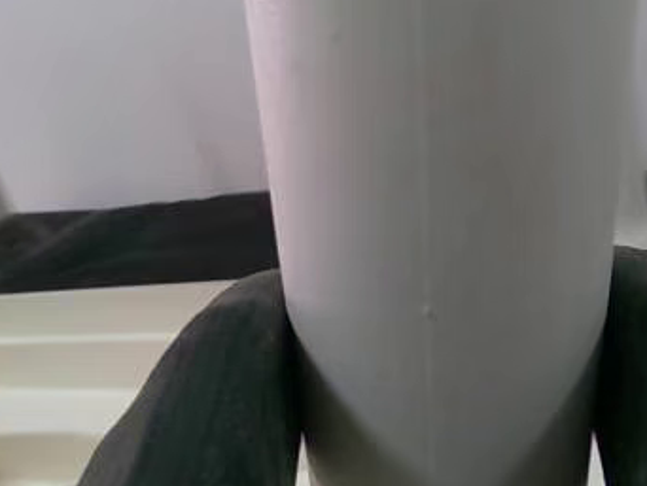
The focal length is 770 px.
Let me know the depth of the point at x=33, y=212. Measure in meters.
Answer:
About 0.831 m.
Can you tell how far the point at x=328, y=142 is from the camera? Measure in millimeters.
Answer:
About 67 mm.
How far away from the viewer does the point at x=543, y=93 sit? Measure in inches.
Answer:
About 2.5 in.
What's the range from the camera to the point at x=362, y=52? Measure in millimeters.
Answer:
About 63 mm.
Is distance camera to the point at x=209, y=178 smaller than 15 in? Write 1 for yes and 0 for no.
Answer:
0
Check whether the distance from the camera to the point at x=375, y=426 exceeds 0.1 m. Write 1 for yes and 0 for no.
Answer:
0
